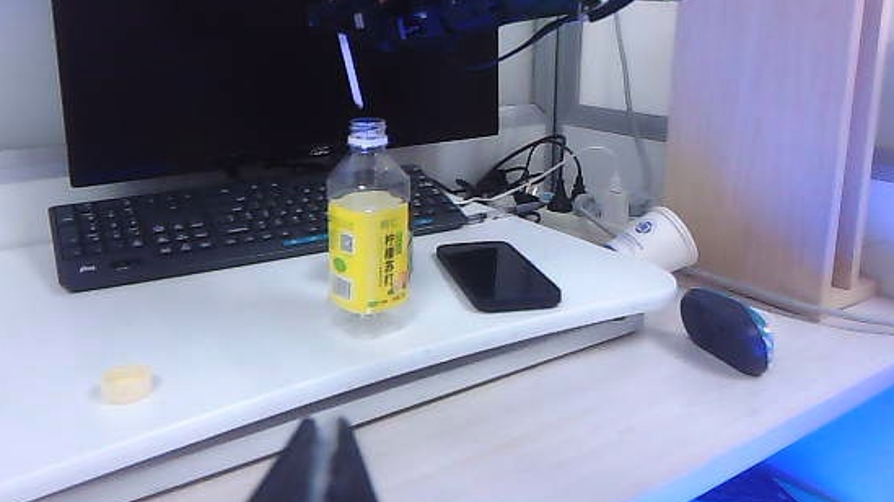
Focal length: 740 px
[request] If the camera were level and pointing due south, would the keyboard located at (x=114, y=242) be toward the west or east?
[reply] east
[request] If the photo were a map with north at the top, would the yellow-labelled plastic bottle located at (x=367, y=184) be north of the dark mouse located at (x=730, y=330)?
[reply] yes
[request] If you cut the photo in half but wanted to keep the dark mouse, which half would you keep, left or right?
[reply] right
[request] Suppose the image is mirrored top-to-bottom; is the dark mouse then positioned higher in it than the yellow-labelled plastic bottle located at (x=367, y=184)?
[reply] yes
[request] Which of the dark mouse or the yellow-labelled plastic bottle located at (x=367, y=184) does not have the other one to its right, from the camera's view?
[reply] the dark mouse
